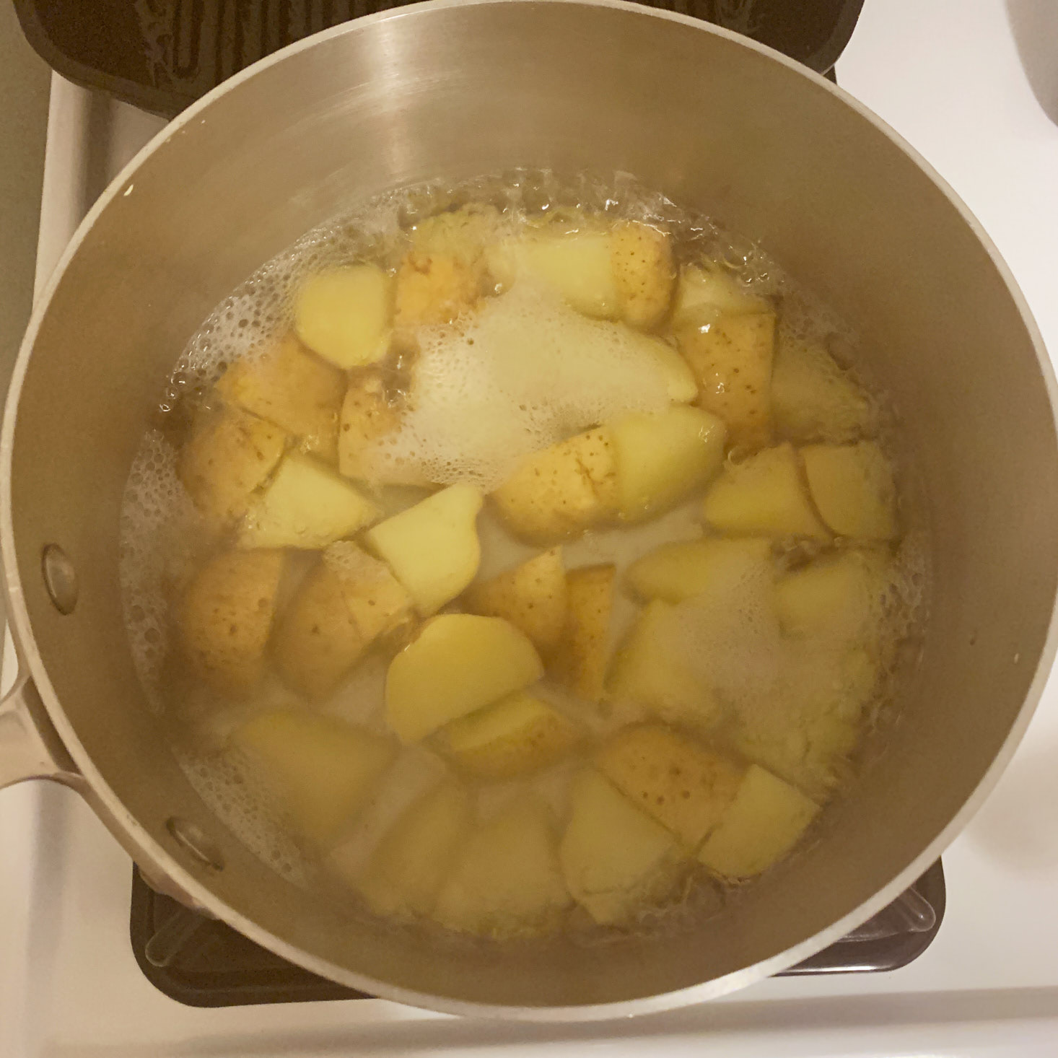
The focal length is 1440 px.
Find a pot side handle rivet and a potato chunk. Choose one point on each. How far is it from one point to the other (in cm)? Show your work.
Pot side handle rivet: pixel (59, 578), depth ≈ 30.4 cm
Potato chunk: pixel (315, 767), depth ≈ 32.2 cm
Offset across the image ≈ 6.7 cm
Depth offset = 32.2 − 30.4 = 1.8 cm
Total distance = √(offset across the image² + depth offset²) = √(6.7² + 1.8²) = 6.9 cm
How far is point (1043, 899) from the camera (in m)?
0.318
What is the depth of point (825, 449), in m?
0.350
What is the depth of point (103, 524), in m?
0.331
